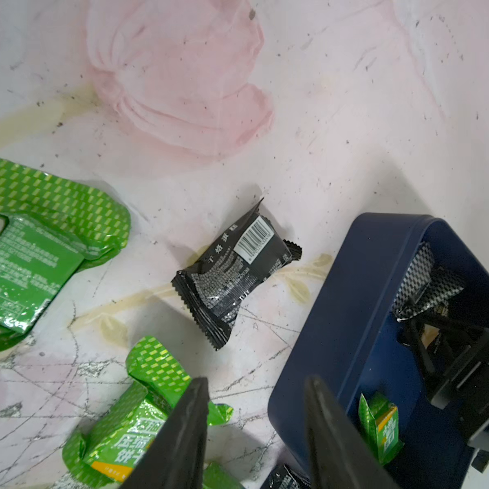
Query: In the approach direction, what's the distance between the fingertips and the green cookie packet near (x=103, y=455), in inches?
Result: 0.7 inches more.
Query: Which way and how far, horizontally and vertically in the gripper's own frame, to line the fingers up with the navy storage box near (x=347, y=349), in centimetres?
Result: The sideways and vertical offset from the gripper's axis to the navy storage box near (x=347, y=349) is 5.9 centimetres to the right and 5.2 centimetres down.
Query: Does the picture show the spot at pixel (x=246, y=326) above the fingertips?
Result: Yes.
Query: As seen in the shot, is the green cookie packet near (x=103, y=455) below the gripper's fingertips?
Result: Yes.
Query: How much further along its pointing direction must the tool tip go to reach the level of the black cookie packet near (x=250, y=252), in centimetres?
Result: 8.0 centimetres or so.
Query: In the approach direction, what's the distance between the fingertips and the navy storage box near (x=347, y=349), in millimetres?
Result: 66 millimetres forward.
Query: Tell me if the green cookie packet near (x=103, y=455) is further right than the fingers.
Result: no
